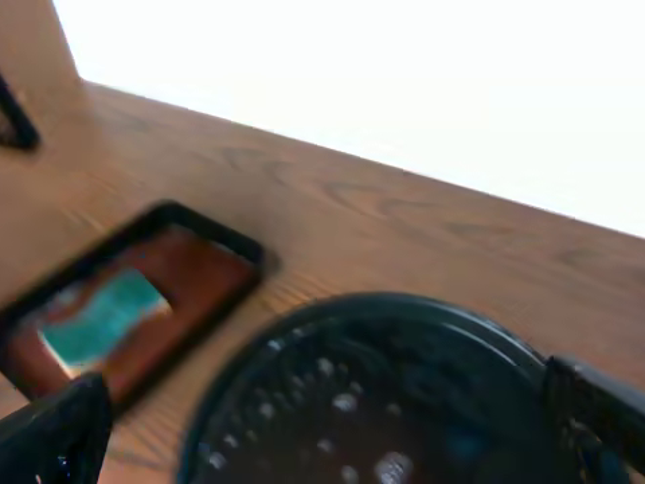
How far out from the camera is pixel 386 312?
0.48m

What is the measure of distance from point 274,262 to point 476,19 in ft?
1.26

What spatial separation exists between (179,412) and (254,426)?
75 millimetres

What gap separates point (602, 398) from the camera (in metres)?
0.08

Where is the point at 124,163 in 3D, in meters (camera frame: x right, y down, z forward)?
(-0.332, -0.132, 0.720)

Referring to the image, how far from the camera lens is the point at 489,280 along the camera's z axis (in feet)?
1.74

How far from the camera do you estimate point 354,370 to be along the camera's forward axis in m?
0.43

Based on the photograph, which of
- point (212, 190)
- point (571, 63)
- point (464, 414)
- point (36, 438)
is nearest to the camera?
point (36, 438)

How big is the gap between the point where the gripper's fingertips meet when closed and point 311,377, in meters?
0.34

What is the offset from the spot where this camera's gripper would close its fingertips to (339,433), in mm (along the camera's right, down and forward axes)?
(17, 134, 288)

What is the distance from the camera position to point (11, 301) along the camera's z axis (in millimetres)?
449

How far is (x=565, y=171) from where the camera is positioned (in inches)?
23.04

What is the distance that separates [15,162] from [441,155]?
2.303 ft

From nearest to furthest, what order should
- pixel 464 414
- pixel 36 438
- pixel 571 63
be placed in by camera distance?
pixel 36 438
pixel 464 414
pixel 571 63

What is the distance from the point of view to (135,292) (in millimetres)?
468

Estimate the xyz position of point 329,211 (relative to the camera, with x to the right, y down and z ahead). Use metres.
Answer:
(0.010, -0.043, 0.626)

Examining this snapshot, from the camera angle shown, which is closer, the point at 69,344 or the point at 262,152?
the point at 69,344

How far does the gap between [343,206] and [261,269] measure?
188 millimetres

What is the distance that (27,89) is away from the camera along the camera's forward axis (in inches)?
35.94

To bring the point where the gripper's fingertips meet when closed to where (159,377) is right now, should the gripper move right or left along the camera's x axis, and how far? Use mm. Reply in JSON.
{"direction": "left", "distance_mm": 157}

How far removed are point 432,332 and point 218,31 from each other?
592 millimetres

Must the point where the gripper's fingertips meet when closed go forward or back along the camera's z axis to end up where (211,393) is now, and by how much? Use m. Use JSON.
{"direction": "forward", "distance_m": 0.301}

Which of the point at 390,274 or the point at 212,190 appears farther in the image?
the point at 212,190

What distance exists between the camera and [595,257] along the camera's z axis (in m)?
0.56

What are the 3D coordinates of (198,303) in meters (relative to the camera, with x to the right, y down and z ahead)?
(-0.141, 0.069, 0.490)

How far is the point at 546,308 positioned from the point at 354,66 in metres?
0.42

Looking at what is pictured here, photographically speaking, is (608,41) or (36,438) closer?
(36,438)
